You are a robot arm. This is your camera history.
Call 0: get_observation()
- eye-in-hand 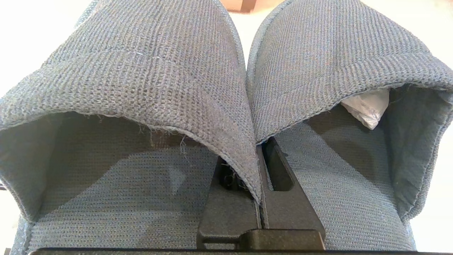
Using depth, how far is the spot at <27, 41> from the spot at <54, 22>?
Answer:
0.084 m.
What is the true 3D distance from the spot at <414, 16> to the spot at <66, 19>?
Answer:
1.050 m.
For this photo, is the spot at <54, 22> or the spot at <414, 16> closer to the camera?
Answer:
The spot at <54, 22>.
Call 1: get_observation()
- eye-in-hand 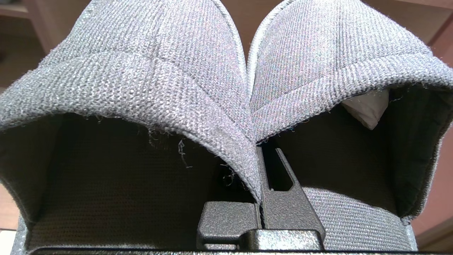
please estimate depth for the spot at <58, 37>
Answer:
0.729 m.
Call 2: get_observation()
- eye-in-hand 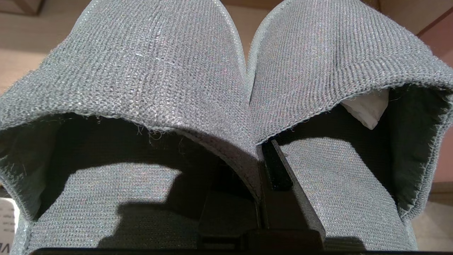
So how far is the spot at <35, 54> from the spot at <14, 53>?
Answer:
0.059 m.
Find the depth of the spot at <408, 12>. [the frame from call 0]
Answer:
0.724 m.
